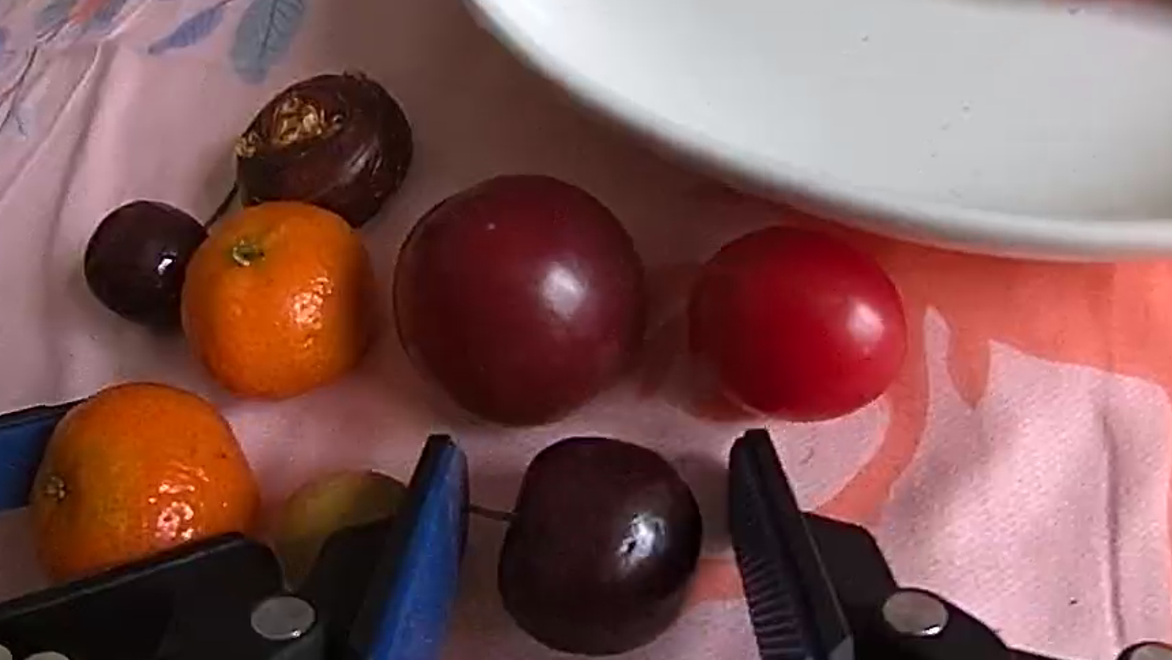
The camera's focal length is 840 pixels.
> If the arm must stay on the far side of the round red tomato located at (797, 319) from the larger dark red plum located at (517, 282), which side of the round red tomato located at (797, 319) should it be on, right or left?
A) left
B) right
B) right
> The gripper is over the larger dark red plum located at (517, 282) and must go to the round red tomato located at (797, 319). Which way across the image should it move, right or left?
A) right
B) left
A) right
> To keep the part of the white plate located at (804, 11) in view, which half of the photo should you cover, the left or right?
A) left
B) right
A) left
